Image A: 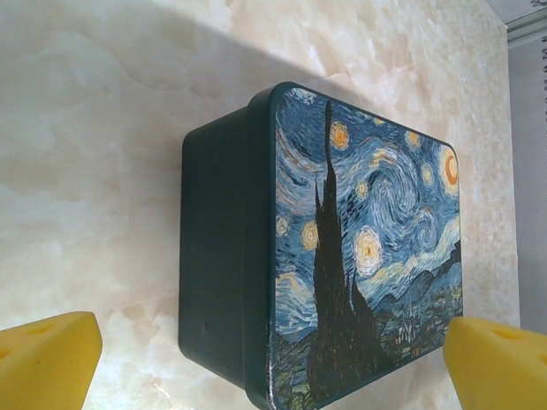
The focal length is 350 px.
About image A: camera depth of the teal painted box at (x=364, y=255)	16.1 cm
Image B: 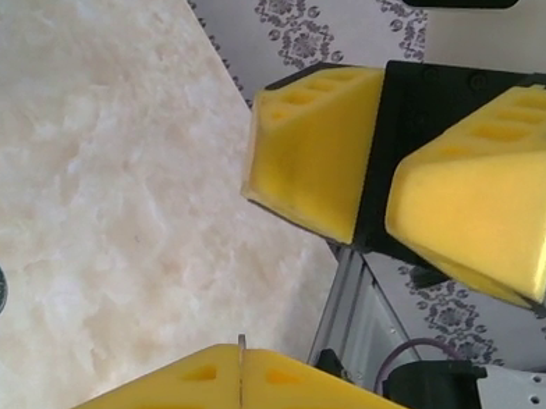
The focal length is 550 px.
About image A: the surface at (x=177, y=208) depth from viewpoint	18.1 cm
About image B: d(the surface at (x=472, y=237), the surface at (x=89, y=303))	27.7 cm
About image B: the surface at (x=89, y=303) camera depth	33.7 cm
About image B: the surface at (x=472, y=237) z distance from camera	11.3 cm
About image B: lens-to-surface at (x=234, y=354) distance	8.9 cm
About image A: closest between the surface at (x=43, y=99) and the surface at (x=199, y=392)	the surface at (x=43, y=99)
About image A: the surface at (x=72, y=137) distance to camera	15.0 cm
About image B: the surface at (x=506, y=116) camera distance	13.2 cm
